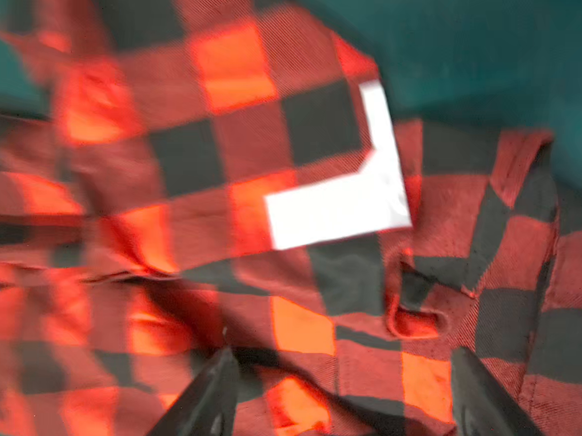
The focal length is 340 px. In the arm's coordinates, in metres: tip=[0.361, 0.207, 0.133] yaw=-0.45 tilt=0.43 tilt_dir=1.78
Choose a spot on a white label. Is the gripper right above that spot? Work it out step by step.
White label: pixel (335, 207)
Going straight down, the gripper lands at: (369, 262)
Offset right in the image ≈ -0.020 m
Offset up in the image ≈ 0.024 m
Image right, in the arm's axes = (cos(yaw), sin(yaw)) = (cos(-0.45), sin(-0.45)) = (0.900, -0.435)
Image up, in the arm's axes = (-sin(yaw), cos(yaw)) = (0.435, 0.900)
Move = offset right × image right + offset up × image up = -0.020 × (0.900, -0.435) + 0.024 × (0.435, 0.900) = (-0.008, 0.030) m
Goal = tip + move = (0.361, 0.207) + (-0.008, 0.030) = (0.353, 0.237) m
Length of the move = √((-0.008)² + 0.030²) = 0.031 m
Lined up (within 0.02 m)? 0.031 ≥ 0.02, so no
